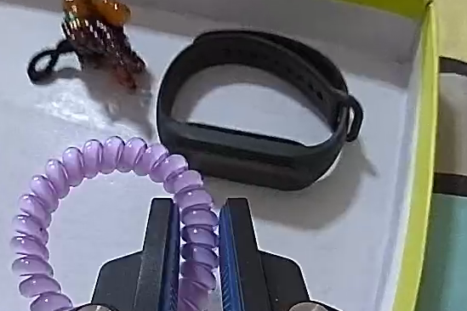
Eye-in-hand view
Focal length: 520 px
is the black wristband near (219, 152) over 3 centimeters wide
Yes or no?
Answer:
yes
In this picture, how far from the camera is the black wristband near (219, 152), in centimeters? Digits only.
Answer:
15.5
